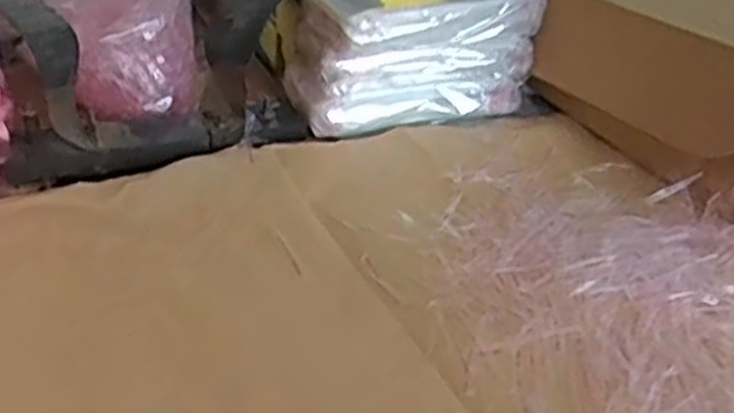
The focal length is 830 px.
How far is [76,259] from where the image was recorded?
1.743 feet

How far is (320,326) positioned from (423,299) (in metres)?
0.066

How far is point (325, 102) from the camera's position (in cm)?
69.4

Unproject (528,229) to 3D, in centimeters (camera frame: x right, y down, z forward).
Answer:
(11.1, 1.6, 58.9)

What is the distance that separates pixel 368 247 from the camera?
55.7 centimetres

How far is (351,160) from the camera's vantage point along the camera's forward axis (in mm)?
656

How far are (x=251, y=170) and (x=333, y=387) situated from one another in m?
0.225

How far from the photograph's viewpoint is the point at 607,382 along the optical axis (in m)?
0.461

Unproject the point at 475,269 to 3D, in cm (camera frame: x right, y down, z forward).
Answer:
(6.9, 4.0, 53.9)

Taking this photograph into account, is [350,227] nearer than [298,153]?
Yes

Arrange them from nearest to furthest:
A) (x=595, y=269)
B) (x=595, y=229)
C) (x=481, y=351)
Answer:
1. (x=481, y=351)
2. (x=595, y=269)
3. (x=595, y=229)

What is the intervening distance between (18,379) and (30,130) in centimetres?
24.1

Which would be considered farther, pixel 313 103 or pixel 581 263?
pixel 313 103

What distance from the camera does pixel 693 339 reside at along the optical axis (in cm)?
50.1

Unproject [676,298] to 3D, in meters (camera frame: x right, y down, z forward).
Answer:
(0.188, 0.056, 0.523)

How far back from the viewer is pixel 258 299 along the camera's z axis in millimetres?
520

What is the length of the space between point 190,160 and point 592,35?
0.339 metres

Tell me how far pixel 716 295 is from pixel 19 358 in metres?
0.419

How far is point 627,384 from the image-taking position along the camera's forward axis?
460 millimetres

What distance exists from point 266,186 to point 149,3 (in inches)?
7.33

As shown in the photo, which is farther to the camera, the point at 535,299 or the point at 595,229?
the point at 595,229

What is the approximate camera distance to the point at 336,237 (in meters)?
0.570

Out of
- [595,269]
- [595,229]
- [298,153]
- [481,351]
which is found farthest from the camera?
[298,153]
